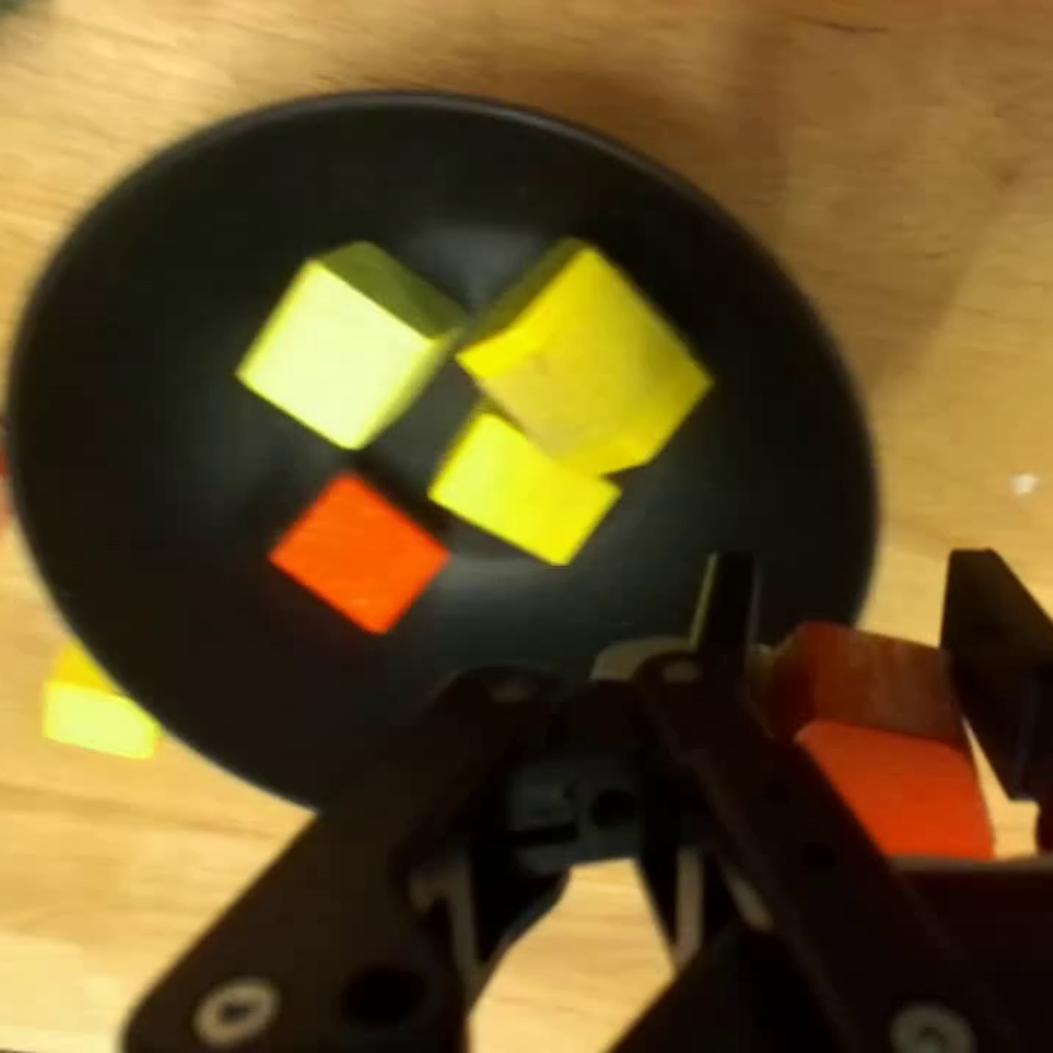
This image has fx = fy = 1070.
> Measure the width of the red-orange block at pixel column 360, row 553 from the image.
34 mm
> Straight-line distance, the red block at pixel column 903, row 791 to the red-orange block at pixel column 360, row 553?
170 mm
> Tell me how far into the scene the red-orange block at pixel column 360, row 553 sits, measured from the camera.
266 mm
